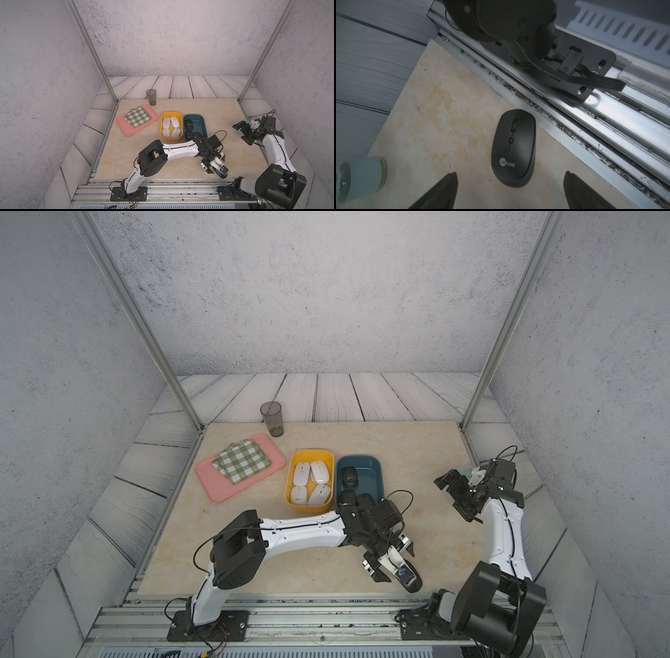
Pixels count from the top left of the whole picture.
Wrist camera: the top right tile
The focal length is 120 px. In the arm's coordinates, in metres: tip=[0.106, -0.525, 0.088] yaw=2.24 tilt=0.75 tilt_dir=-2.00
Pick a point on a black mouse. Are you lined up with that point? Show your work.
Black mouse: at (514, 148)
Spot straight below the gripper: (521, 163)
Offset right in the image ≈ -0.009 m
Offset up in the image ≈ 0.015 m
Image right, in the arm's axes = (cos(yaw), sin(yaw)) = (cos(2.24), sin(2.24)) = (-0.620, 0.784)
Image up, in the arm's axes = (-sin(yaw), cos(yaw)) = (-0.784, -0.620)
Move = offset right × image right + offset up × image up = -0.009 × (-0.620, 0.784) + 0.015 × (-0.784, -0.620) = (-0.006, -0.016) m
New position = tip + move = (0.106, -0.525) + (-0.006, -0.016) = (0.100, -0.541) m
Distance to move = √((-0.006)² + (-0.016)²) = 0.017 m
Lined up (within 0.02 m)? 0.017 < 0.02, so yes
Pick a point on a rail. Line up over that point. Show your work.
Rail: at (571, 115)
Spot straight below the gripper: (521, 163)
Offset right in the image ≈ 0.059 m
Offset up in the image ≈ 0.053 m
Image right, in the arm's axes = (cos(yaw), sin(yaw)) = (cos(2.24), sin(2.24)) = (-0.620, 0.784)
Image up, in the arm's axes = (-sin(yaw), cos(yaw)) = (-0.784, -0.620)
Move = offset right × image right + offset up × image up = 0.059 × (-0.620, 0.784) + 0.053 × (-0.784, -0.620) = (-0.078, 0.013) m
New position = tip + move = (0.106, -0.525) + (-0.078, 0.013) = (0.028, -0.512) m
Distance to move = √((-0.078)² + 0.013²) = 0.079 m
Lined up before moving (within 0.02 m)? 0.079 ≥ 0.02, so no
